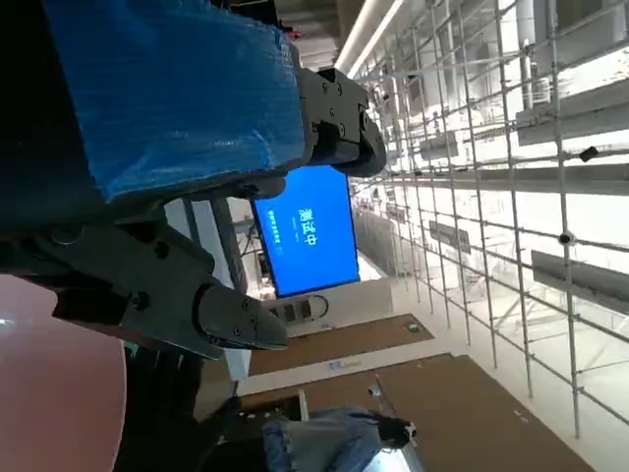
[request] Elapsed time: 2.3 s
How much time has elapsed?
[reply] 2.3 s
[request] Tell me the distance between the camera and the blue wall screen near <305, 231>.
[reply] 1.29 m
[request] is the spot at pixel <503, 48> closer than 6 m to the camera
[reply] yes
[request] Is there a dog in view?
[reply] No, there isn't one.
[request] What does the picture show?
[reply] A tilted indoor view past dark gripper fingers shows a bright blue screen, a metal grid, brown panels and a person near the bottom.
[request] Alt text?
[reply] A robot gripper with blue tape in an indoor space with a lit blue screen and a metal grid.
